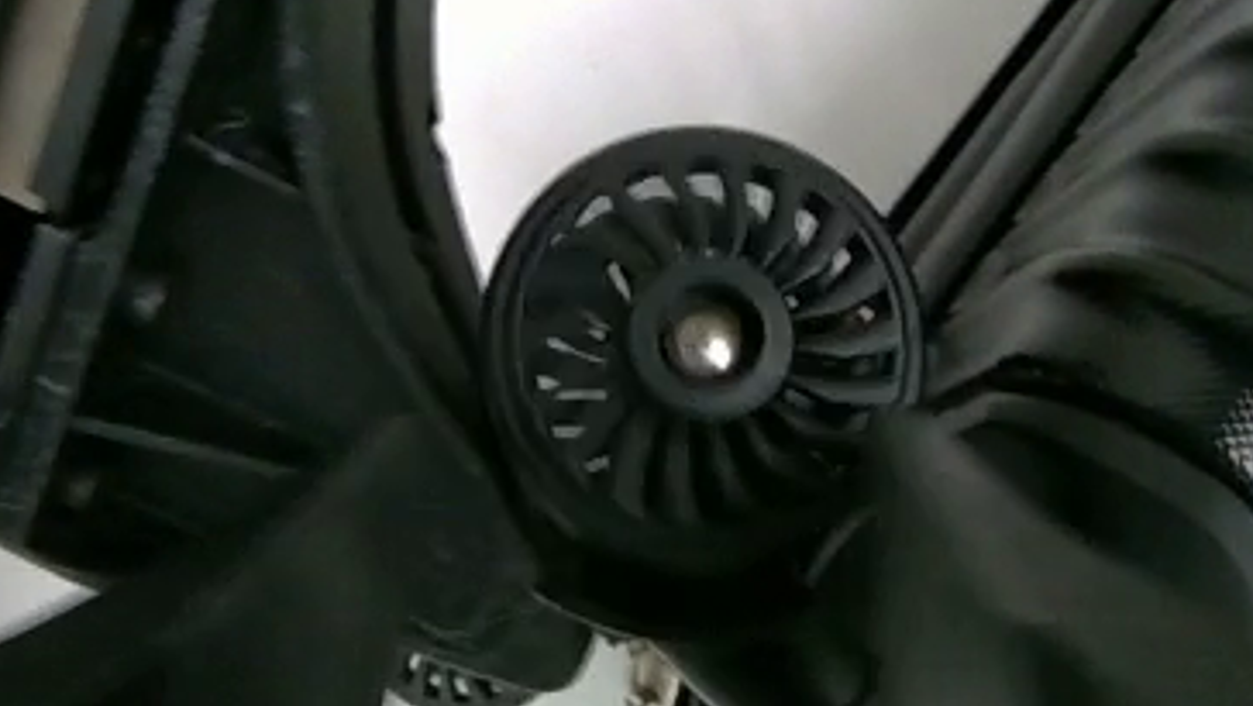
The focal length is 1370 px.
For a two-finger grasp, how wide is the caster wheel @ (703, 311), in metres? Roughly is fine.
Best guess: 0.05 metres.
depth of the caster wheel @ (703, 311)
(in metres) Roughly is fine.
About 0.16 metres.
